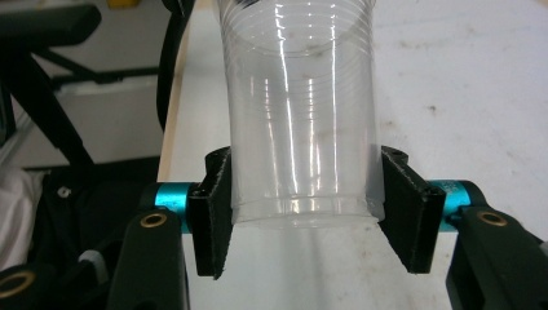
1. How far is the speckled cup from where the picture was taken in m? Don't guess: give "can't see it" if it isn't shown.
can't see it
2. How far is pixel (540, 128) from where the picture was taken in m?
0.251 m
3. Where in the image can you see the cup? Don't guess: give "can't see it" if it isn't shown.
(297, 97)
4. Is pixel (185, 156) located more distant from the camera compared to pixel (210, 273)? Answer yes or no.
yes
